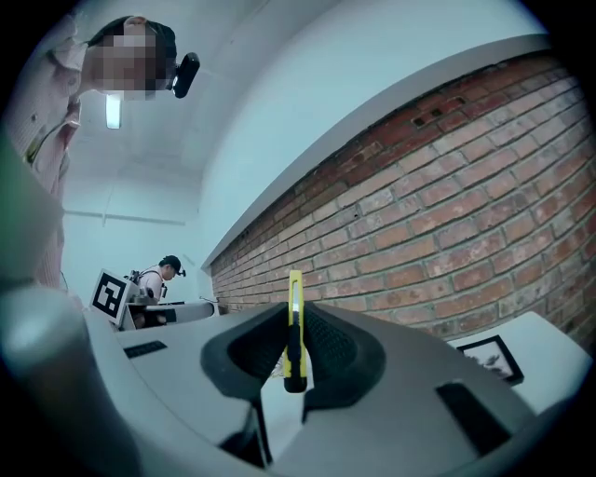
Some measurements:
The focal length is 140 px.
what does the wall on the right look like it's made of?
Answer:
The lower part of it looks like reddish brick with pale mortar.
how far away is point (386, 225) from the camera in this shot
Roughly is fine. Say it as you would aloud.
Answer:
Thirty-seven centimetres
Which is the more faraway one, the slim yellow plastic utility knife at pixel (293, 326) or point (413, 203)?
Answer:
Point (413, 203)
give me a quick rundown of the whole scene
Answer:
A fisheye view from a gripper shows its dark fingertips with a slim yellow and black cutter between them. There's a person close by at upper left with a pixelated face, and another person further back near a black and white square marker. A brick wall runs along the right, with white walls and ceiling elsewhere.
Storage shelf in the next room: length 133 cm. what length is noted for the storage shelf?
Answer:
133 cm
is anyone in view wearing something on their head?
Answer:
Yes, a dark cap.
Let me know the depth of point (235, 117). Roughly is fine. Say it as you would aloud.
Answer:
One hundred sixteen centimetres
